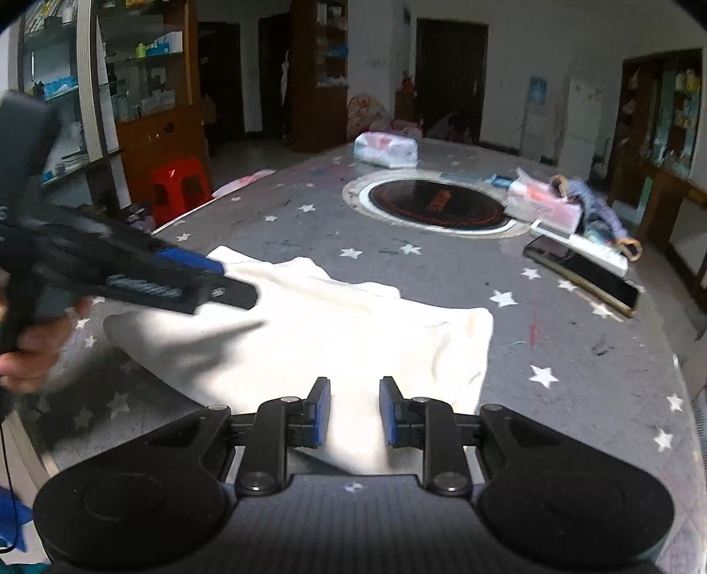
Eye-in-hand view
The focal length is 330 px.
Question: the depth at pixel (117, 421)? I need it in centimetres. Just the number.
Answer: 17.7

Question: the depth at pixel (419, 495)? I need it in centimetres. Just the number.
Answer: 5.3

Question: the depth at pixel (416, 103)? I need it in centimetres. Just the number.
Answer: 373.8

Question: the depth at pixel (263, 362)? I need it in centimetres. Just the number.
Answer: 19.0

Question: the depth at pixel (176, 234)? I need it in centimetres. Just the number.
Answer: 40.2

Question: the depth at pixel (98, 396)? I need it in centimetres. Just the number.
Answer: 19.0

